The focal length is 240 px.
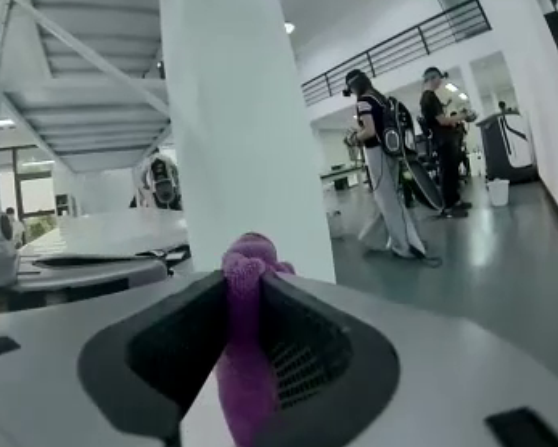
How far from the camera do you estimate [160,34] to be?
2.477 ft

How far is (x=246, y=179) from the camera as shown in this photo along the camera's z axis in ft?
1.379

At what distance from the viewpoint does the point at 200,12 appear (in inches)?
12.73

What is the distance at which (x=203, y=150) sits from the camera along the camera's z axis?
41.2cm

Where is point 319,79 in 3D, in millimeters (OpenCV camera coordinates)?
(1264, -4034, 6118)

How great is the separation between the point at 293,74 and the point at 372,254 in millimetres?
1903

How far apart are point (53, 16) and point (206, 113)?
861 millimetres

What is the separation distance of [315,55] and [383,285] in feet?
22.176

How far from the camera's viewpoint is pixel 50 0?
36.5cm

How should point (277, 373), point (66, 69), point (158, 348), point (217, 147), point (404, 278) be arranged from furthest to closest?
point (404, 278), point (66, 69), point (217, 147), point (277, 373), point (158, 348)

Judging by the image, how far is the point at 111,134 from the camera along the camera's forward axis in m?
0.889

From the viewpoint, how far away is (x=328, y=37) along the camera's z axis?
5.401 metres

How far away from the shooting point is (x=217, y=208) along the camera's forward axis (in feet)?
1.359

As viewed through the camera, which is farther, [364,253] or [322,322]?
[364,253]

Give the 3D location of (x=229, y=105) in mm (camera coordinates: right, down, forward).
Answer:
(-86, -205, 384)

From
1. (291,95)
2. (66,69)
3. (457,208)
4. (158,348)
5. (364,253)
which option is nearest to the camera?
(158,348)

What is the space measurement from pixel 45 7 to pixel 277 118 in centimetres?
93.5

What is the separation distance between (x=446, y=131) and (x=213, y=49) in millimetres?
3211

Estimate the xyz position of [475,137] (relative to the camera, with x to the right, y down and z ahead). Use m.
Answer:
(4.119, -1.486, 4.172)

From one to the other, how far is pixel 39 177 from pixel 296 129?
5.939 meters

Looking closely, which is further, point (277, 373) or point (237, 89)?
point (237, 89)

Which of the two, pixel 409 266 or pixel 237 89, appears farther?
pixel 409 266

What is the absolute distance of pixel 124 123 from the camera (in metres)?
0.803
